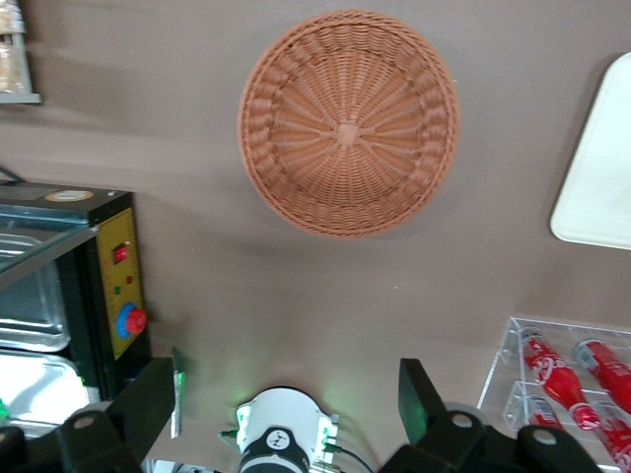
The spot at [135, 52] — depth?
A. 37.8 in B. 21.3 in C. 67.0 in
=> B
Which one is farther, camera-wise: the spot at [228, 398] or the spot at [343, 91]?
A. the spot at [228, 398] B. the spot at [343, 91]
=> A
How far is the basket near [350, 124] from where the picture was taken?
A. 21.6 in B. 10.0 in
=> A
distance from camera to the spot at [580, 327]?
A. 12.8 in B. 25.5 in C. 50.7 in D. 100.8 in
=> B
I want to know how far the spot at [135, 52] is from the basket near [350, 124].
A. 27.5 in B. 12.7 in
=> B
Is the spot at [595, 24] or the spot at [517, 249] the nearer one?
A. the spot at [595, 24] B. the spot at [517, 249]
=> A
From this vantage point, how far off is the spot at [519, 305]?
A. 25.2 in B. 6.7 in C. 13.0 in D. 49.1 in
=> A
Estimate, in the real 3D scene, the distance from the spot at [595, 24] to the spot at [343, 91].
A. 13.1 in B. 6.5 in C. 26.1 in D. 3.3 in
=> A
